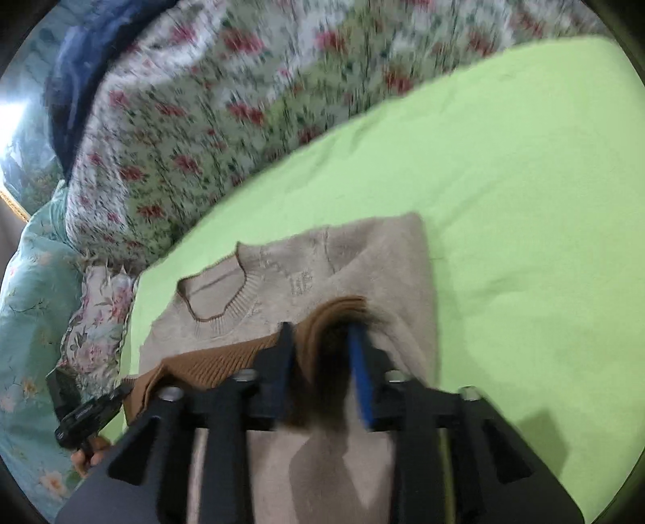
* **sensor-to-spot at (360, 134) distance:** 258 mm
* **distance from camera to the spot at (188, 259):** 386 mm
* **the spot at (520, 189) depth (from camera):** 119 mm
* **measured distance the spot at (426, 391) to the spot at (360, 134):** 272 mm
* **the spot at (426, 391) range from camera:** 70 mm
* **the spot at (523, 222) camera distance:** 112 mm
